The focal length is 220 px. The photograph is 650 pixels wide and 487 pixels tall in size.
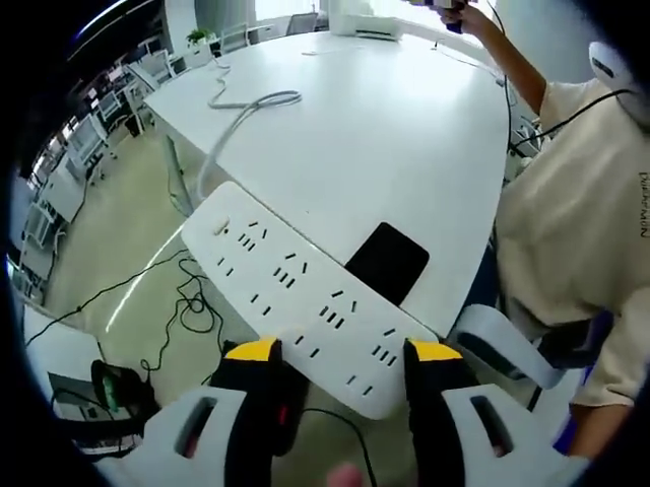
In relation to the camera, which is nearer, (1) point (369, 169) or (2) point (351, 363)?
(2) point (351, 363)

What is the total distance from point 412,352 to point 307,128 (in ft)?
0.85

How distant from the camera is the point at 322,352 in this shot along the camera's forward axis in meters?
0.12

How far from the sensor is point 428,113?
0.923 feet

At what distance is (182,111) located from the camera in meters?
0.29

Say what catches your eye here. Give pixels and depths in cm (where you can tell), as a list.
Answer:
- flat black rectangle (386, 262): 16.1 cm
- chair (508, 345): 21.2 cm
- white cable (244, 107)
- cream shirt (569, 203)
- white table (406, 132): 24.5 cm
- white power strip (295, 289): 13.7 cm

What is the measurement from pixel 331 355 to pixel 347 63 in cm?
60.5

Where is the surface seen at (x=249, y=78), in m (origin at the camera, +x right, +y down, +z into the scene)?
(-0.210, -0.383, 0.353)

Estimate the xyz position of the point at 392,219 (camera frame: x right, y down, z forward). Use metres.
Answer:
(0.046, -0.020, 0.179)

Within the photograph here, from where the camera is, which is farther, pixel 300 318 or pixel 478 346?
pixel 478 346

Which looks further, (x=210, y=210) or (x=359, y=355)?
(x=210, y=210)

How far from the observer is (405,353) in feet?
0.36

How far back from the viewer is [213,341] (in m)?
0.76

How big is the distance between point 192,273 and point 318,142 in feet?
3.33

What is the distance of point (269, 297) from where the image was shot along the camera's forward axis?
0.13m

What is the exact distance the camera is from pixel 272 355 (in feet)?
0.28

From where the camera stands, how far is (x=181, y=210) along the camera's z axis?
3.212 ft

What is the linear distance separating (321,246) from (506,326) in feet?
0.95
